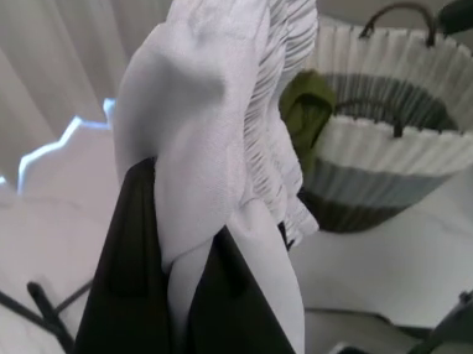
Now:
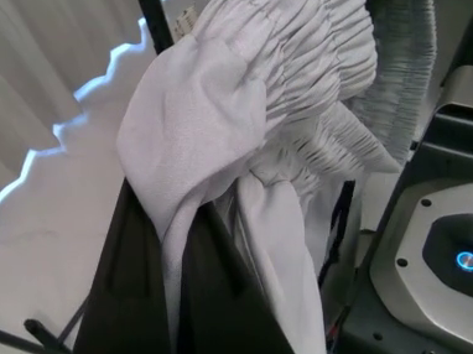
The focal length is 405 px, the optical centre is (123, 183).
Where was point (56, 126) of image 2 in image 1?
[107, 101]
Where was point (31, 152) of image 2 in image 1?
[76, 120]
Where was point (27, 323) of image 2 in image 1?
[30, 286]
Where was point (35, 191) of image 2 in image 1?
[70, 159]
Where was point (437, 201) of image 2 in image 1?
out of view
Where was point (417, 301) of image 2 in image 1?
out of view
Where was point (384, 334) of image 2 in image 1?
out of view
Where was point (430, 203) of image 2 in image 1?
out of view
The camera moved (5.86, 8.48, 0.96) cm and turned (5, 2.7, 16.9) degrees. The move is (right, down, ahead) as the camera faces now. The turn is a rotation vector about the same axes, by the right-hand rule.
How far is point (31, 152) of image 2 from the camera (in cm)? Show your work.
In image 1: (76, 120)
Lens distortion: small
Without the rotation = (76, 120) rotated by (-5, -2.7, -16.9) degrees = (46, 174)
Disparity in y = 174 − 152 = 22 px
Pixels from centre = 174 − 183 = -9 px
Depth = (focal length × move down − pixels from centre × move ahead) ÷ disparity = (405 × 8.48 − (-9) × 0.96) ÷ 22 = (3434.4 − (-8.64)) ÷ 22 = 3443.04 ÷ 22 = 156.5 cm
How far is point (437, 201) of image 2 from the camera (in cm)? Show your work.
In image 1: out of view, so can't triangulate
Estimated depth ≈ 34.0 cm
